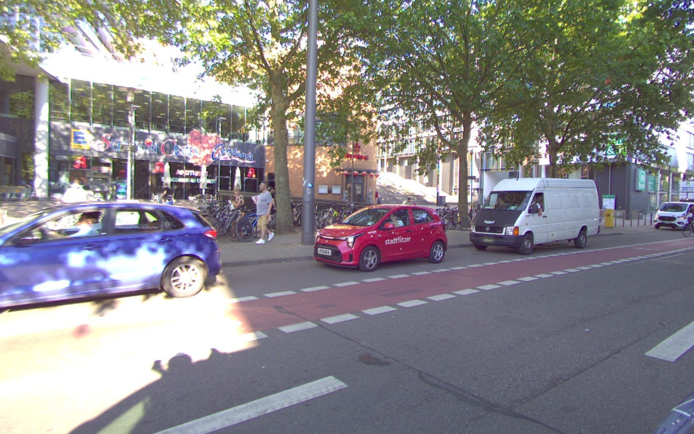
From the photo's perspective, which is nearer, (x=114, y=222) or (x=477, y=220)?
(x=114, y=222)

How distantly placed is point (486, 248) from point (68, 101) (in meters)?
35.2

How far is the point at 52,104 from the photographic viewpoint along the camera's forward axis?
33.6 metres

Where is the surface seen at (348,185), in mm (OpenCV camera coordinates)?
(237, -3563, 48319)

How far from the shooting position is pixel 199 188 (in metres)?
40.3

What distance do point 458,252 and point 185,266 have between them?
847cm

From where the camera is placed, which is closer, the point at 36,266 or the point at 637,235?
the point at 36,266

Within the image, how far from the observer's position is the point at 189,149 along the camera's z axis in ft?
130

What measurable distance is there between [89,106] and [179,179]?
9.11 metres

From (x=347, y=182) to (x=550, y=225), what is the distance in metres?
30.4

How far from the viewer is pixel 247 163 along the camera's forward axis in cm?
4299

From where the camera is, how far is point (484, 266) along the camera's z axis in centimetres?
982

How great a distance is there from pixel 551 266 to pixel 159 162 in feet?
119

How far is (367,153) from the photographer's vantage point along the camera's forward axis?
4451 cm

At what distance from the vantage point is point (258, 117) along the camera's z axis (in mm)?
22488

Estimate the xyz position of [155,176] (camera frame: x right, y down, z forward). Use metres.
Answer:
(-17.47, -3.63, 37.89)

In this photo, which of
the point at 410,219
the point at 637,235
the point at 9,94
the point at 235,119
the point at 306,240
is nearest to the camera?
the point at 410,219

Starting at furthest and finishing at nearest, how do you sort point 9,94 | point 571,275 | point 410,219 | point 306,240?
1. point 9,94
2. point 306,240
3. point 410,219
4. point 571,275

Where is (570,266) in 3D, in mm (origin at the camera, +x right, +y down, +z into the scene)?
(5562, 1174, 10094)

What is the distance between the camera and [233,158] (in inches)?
1660

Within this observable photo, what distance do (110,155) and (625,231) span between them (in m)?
39.0

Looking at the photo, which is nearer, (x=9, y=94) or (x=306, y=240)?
(x=306, y=240)

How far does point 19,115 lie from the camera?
3184 cm
